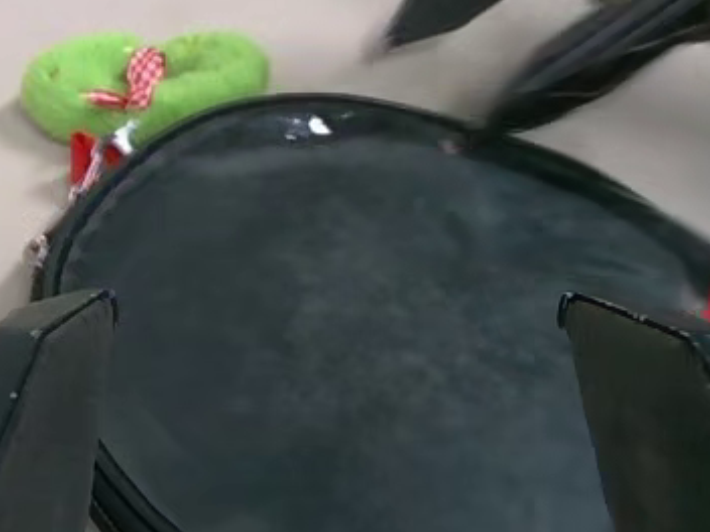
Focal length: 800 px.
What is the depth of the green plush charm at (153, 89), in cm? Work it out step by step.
Physical size ≈ 8.2 cm
Edges: (23, 89), (265, 89)
Size in the image = 265 − 23 = 242 px
Depth = focal length × physical size / size in the image = 800 × 8.2 / 242 = 27.1 cm
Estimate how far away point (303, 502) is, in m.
0.171
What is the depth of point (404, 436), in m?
0.185
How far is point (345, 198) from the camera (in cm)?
23.9
